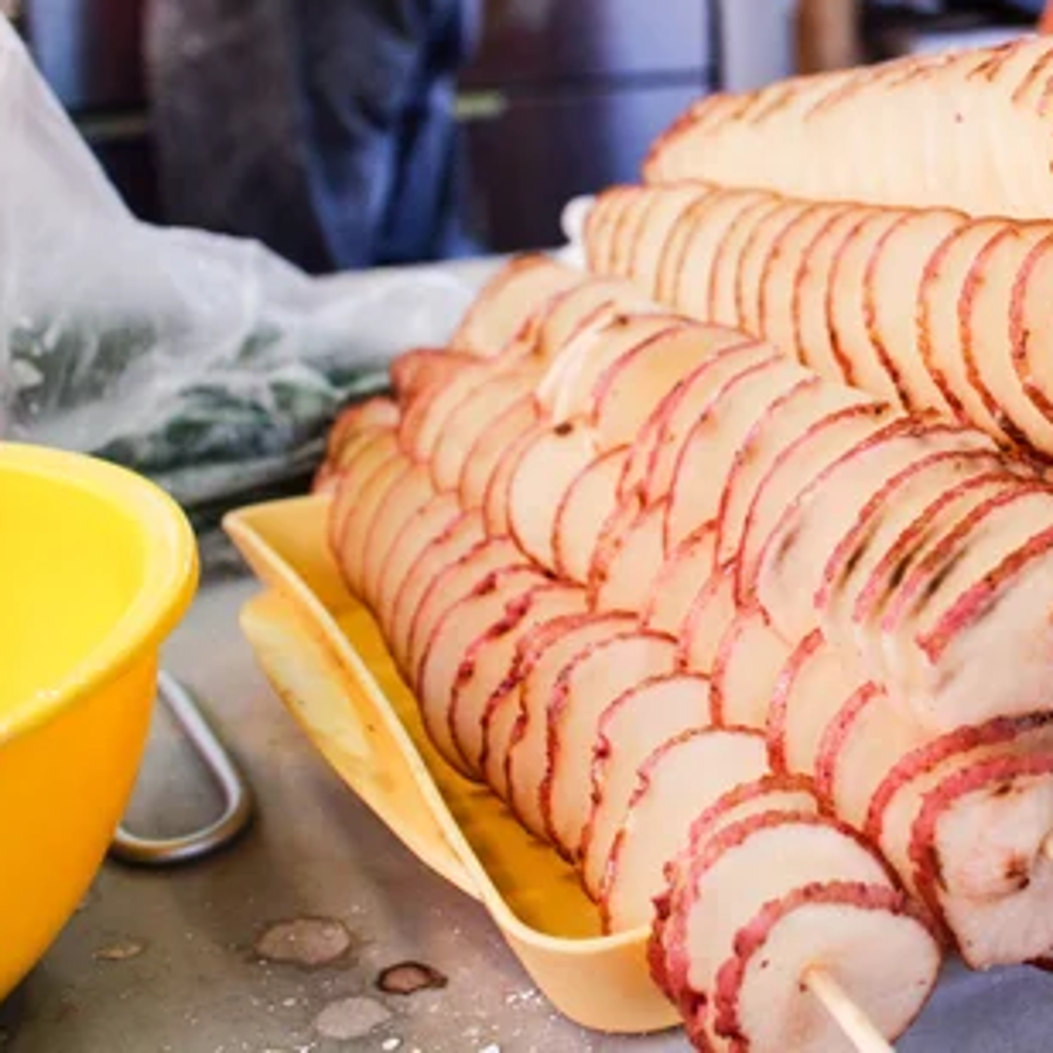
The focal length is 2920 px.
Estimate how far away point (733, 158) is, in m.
1.309
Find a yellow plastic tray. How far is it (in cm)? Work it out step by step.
Pixel: (418, 781)
Edge pixels: (227, 521), (630, 1027)
Apparent size = √((630 - 227)² + (1027 - 521)²) = 647 px
Actual size ≈ 25.0 cm
Depth = focal length · actual size / apparent size = 2920 · 25.0 / 647 = 112.8 cm
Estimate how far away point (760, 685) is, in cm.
105.9
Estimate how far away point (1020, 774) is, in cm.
99.0
